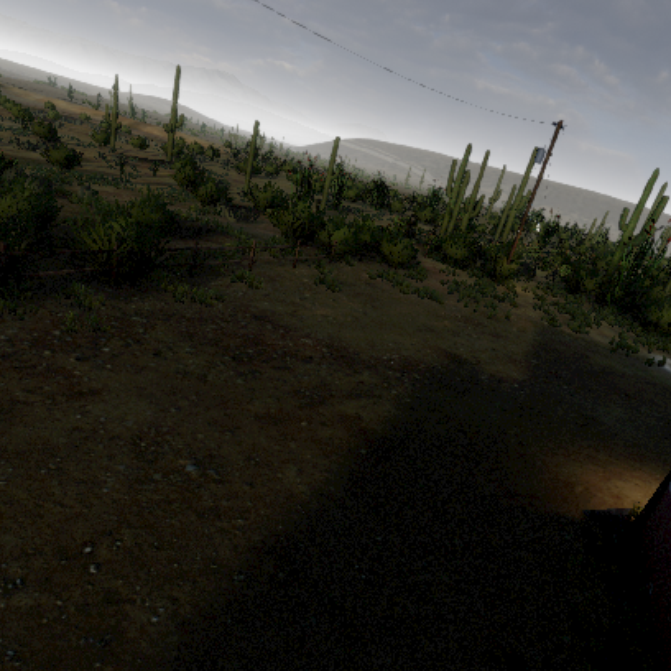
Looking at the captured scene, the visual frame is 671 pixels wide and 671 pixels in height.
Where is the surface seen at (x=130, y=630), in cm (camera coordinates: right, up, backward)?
(-164, -237, -401)

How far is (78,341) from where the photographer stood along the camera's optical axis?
9205 millimetres

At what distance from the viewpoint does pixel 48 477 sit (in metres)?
5.43

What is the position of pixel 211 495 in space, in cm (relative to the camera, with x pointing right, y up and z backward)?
(-139, -181, -577)

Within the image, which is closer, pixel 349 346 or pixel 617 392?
pixel 349 346

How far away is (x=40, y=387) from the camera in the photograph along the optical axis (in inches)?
288

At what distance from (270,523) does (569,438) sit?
268 inches

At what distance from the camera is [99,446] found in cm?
616

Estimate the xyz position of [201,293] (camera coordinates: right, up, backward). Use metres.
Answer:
(-3.17, 0.94, -12.70)

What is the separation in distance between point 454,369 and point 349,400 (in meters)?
4.30

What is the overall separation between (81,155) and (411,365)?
40163mm

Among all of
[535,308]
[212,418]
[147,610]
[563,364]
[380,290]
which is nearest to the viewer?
[147,610]

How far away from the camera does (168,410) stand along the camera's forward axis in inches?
289

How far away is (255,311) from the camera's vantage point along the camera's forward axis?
43.7ft

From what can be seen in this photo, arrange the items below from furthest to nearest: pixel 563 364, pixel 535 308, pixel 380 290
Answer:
pixel 535 308 > pixel 380 290 > pixel 563 364

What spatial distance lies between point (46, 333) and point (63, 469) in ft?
14.4

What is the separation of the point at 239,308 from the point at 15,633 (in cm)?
990

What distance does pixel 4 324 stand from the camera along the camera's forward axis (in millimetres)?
9172

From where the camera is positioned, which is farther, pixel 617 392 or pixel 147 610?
pixel 617 392

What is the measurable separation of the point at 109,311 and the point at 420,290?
1228 cm

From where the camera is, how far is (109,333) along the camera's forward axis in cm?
990

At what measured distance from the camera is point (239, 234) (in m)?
21.7
